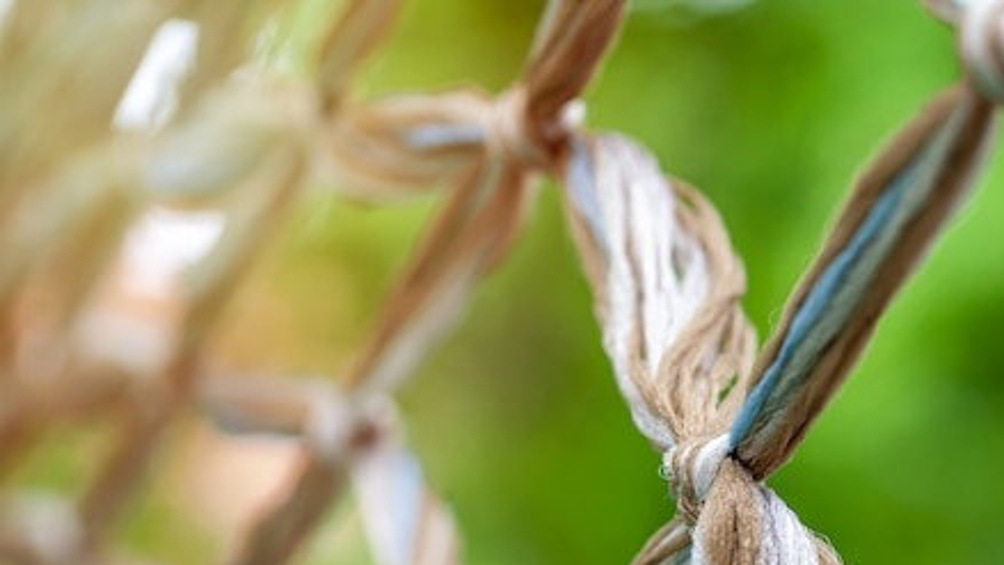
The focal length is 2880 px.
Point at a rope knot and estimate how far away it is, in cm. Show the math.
Pixel: (527, 133)
Opposite edges: (488, 126), (575, 131)
Apparent size = √((575 − 488)² + (131 − 126)²) = 87 px
Actual size ≈ 1.3 cm
Depth = focal length × actual size ÷ apparent size = 2880 × 1.3 ÷ 87 = 43.0 cm
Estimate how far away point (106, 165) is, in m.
0.555
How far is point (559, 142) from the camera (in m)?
0.428
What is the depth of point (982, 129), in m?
0.361
